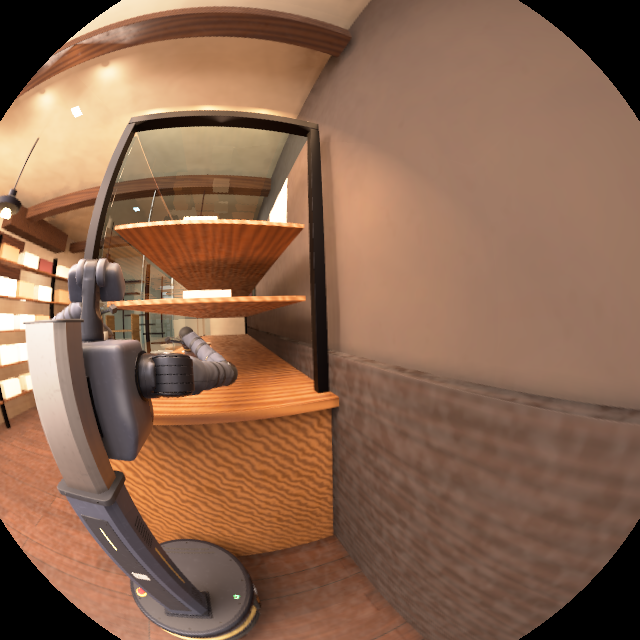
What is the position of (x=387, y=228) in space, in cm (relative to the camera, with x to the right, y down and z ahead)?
(20.4, -27.6, 62.6)

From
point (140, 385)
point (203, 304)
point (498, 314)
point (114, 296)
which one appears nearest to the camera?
point (498, 314)

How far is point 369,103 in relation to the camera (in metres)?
0.592

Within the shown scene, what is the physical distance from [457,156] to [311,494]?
1.327 metres

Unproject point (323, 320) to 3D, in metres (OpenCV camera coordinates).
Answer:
(0.014, 0.002, 0.892)

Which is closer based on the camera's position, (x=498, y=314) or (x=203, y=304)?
(x=498, y=314)

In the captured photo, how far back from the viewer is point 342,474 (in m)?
0.811

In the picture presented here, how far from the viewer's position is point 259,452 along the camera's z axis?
75.8 cm

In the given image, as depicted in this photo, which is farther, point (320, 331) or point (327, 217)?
point (327, 217)

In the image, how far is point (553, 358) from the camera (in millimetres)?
226

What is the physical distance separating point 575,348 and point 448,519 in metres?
0.445

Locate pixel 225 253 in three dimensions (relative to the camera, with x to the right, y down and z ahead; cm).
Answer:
(-56.5, -39.8, 123.8)

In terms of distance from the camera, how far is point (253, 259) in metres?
1.433

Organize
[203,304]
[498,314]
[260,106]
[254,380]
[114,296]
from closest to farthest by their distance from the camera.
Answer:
[498,314] < [114,296] < [203,304] < [254,380] < [260,106]

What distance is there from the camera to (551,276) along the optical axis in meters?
0.227

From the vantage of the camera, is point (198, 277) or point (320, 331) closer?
point (320, 331)

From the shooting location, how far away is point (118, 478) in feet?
0.843

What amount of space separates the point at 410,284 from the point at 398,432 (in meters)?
0.390

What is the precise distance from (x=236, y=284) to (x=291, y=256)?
107.9 cm

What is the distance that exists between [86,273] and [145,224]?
49.8 cm

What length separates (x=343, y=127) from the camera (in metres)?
0.794

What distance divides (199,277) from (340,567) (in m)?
2.342

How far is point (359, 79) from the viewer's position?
60.6 cm
